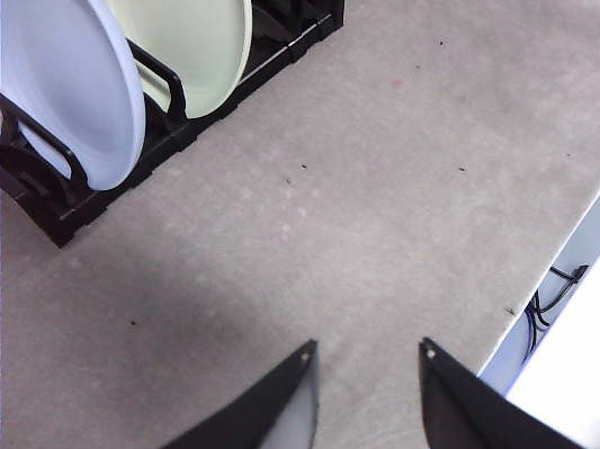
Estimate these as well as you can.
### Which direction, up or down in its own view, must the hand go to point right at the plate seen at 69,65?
Up.

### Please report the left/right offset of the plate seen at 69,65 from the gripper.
Left 25.1 centimetres.

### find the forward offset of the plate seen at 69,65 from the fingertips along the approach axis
35.1 centimetres.

